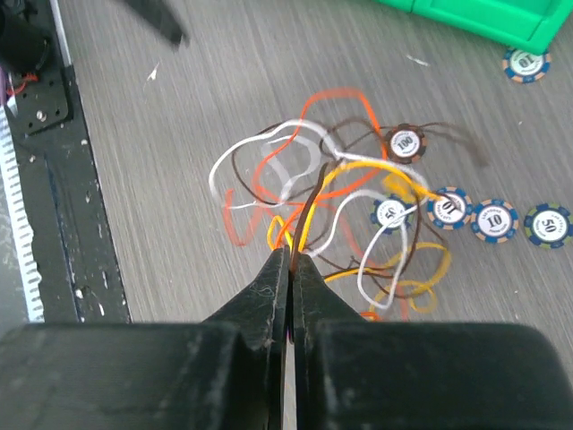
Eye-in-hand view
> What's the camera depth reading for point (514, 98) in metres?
0.351
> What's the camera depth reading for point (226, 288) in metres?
0.404
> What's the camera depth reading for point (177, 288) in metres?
0.418
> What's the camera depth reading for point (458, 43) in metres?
0.369
